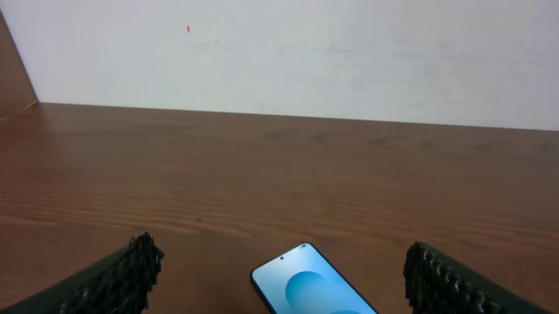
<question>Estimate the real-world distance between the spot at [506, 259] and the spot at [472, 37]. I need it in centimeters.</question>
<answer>Around 42.2 cm.</answer>
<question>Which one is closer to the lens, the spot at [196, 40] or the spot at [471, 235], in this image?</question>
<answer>The spot at [471, 235].</answer>
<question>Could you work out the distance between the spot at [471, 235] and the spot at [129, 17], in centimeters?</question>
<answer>Around 65.2 cm.</answer>
